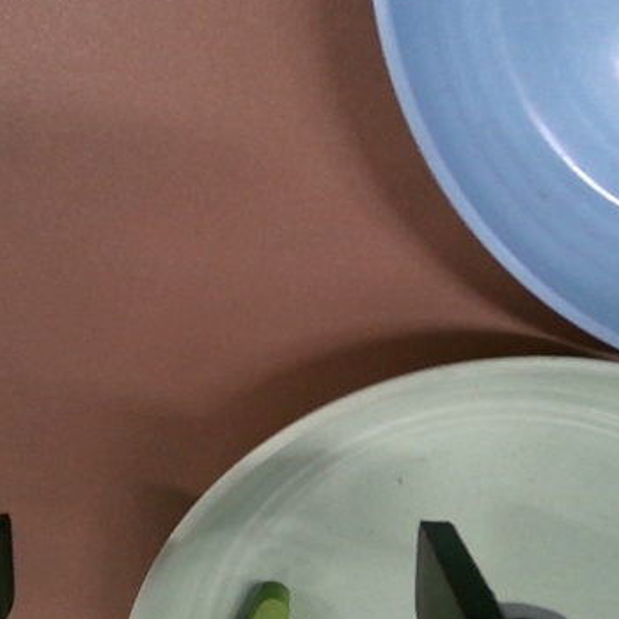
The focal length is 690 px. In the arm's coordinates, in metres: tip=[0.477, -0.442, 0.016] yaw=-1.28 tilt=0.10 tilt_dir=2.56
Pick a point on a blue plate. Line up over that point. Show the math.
Blue plate: at (602, 27)
Where the gripper would land: (219, 539)
Gap right in the picture: about 0.090 m
Gap up in the picture: about 0.121 m
Picture right, in the arm's axes = (cos(yaw), sin(yaw)) = (cos(-1.28), sin(-1.28)) = (0.287, -0.958)
Picture up, in the arm's axes = (-sin(yaw), cos(yaw)) = (0.958, 0.287)
Move = gap right * picture right + gap up * picture up = 0.090 * (0.287, -0.958) + 0.121 * (0.958, 0.287) = (0.142, -0.051) m
Goal = tip + move = (0.477, -0.442) + (0.142, -0.051) = (0.619, -0.493) m
Length of the move = sqrt(0.142^2 + (-0.051)^2) = 0.151 m
Lined up before moving (within 0.02 m)? 0.151 >= 0.02, so no
